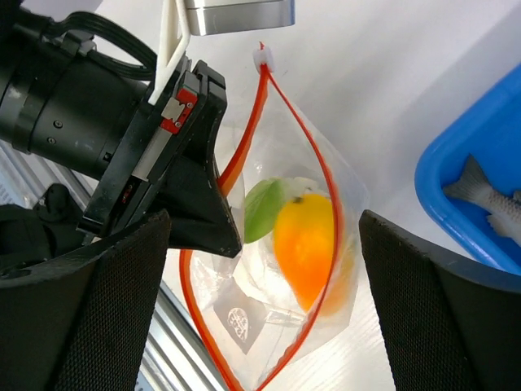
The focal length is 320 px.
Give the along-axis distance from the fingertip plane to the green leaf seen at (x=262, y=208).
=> About 86 millimeters.
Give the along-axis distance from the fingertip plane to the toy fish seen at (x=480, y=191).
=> About 128 millimeters.
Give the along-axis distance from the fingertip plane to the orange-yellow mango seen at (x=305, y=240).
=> About 48 millimeters.
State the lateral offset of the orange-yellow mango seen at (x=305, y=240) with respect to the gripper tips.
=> 40 millimeters right.
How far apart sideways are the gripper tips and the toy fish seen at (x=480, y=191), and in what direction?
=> 242 millimeters right.
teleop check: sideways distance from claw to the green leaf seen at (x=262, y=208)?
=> 5 millimeters right.
